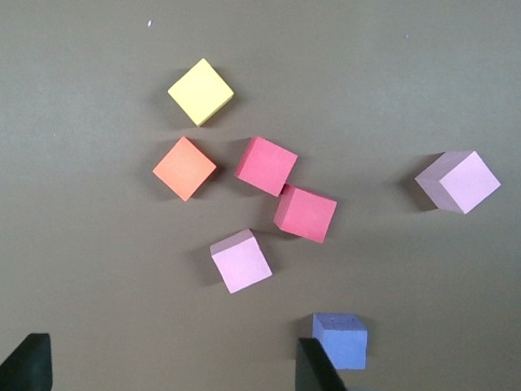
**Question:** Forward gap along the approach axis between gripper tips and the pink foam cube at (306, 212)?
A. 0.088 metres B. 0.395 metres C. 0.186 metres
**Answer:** B

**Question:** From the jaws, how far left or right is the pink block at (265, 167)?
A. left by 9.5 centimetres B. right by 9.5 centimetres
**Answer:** B

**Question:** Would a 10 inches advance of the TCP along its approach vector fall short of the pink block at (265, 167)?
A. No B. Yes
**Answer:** B

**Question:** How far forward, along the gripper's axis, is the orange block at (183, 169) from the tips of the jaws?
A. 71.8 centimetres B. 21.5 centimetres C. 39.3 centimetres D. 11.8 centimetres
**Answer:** C

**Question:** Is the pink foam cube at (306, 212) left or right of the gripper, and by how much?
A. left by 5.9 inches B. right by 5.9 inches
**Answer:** B

